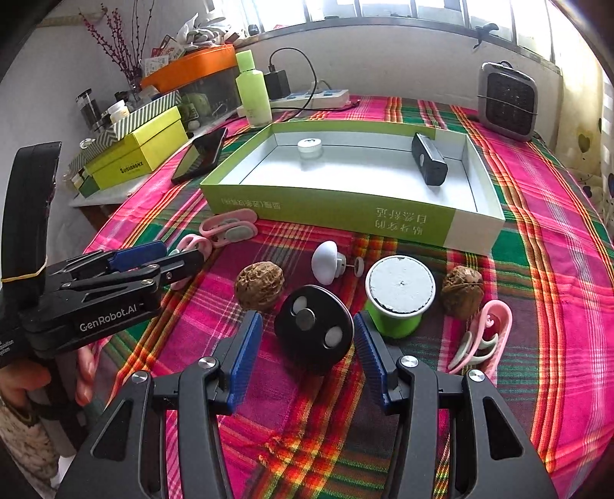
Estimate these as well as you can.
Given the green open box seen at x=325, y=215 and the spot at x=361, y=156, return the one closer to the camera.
The green open box seen at x=325, y=215 is nearer the lens.
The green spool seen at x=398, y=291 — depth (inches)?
The depth is 4.0 in.
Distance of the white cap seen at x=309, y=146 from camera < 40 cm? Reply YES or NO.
YES
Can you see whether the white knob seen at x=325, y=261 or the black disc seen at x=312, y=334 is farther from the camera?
Probably the white knob.
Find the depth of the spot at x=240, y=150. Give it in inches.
Estimated at 9.1 in.
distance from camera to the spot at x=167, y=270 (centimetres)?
Somewhere near 13.5 cm.
